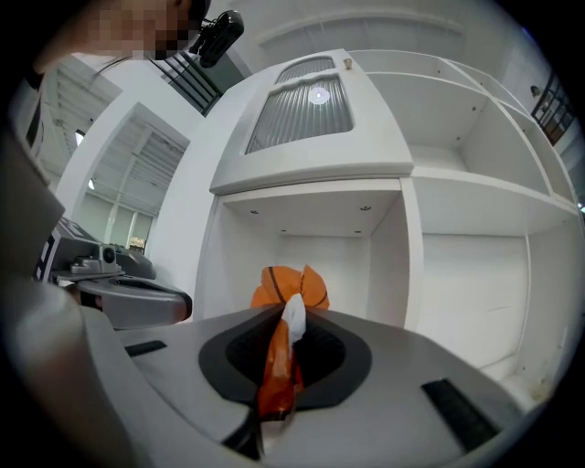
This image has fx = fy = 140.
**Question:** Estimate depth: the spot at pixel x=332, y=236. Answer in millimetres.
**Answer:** I'd say 362 mm.

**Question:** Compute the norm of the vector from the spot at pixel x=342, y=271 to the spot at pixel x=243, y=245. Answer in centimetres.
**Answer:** Looks like 24.4 cm.

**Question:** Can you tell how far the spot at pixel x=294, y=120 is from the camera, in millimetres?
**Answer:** 195 mm or so.

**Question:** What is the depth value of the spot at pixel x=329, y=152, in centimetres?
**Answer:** That's 14.8 cm.

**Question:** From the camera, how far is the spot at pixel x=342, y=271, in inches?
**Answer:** I'd estimate 13.0 in.

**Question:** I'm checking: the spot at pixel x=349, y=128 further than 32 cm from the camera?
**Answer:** No.

